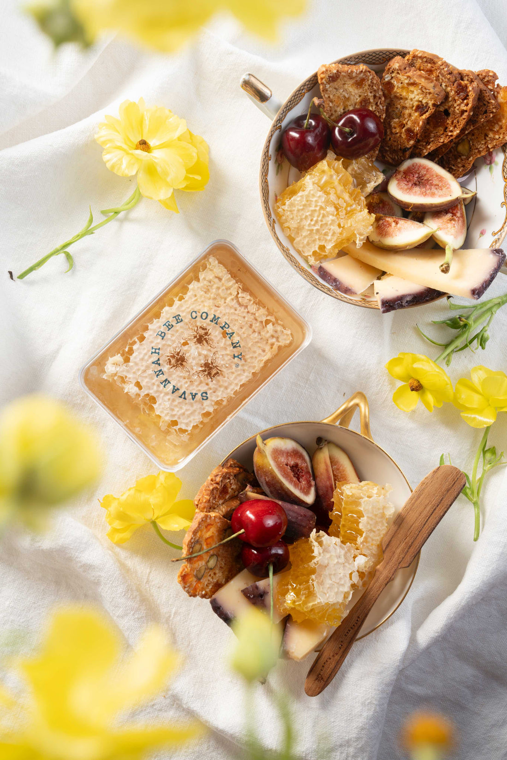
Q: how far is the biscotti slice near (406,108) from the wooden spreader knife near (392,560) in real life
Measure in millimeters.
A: About 226 mm
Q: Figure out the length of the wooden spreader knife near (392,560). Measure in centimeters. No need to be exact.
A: About 14 cm
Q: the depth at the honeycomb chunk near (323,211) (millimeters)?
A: About 354 mm
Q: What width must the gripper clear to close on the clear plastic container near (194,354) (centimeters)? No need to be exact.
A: About 8 cm
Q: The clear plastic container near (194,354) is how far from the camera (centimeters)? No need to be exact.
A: About 39 cm
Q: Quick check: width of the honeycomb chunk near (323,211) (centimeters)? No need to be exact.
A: About 5 cm
